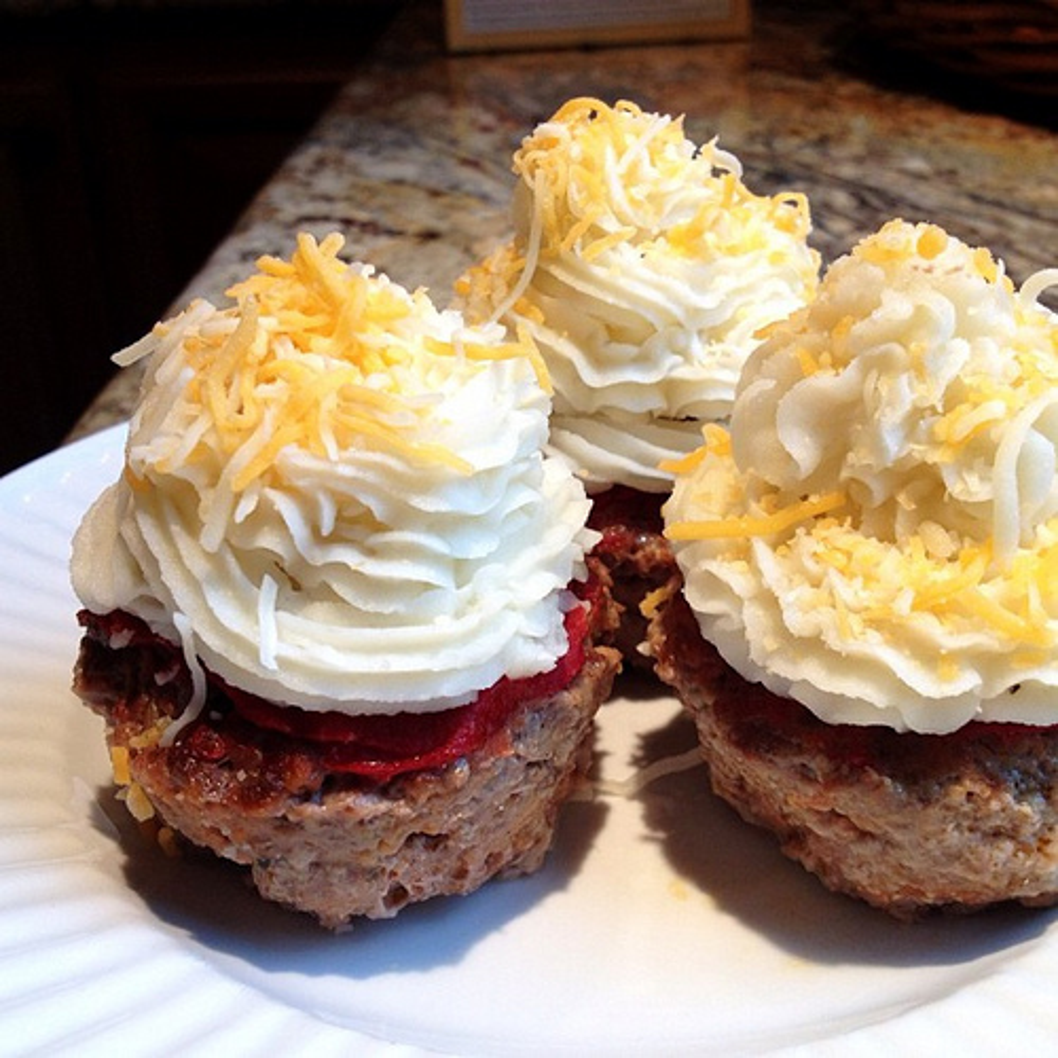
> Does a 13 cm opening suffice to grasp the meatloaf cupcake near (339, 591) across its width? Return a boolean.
True
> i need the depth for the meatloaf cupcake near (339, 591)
Maybe 28.2 cm.
